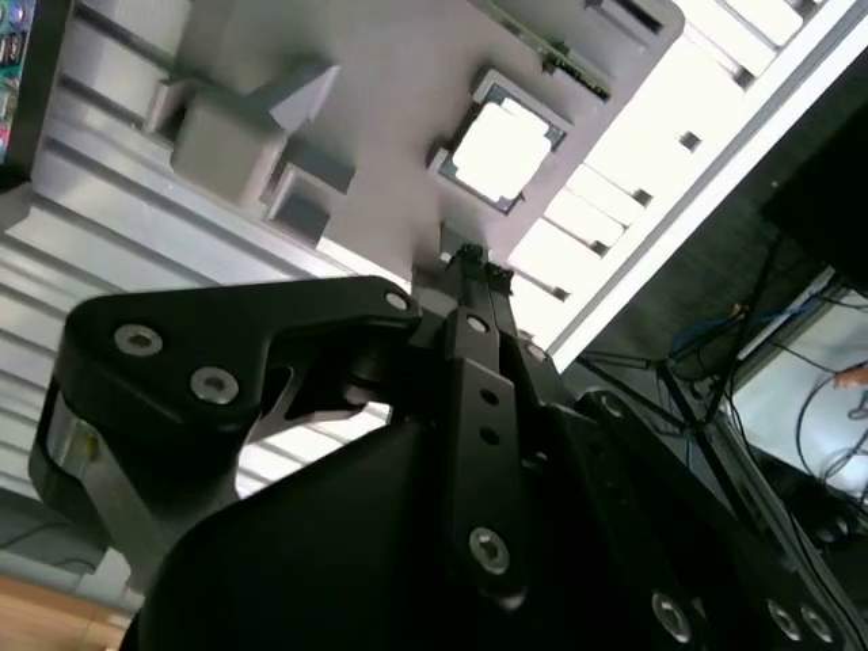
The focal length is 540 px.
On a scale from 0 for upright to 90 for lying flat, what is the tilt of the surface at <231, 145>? 88°
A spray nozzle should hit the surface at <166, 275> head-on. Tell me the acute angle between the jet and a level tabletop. 90°
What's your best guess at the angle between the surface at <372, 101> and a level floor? 0°
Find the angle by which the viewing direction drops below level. 58°
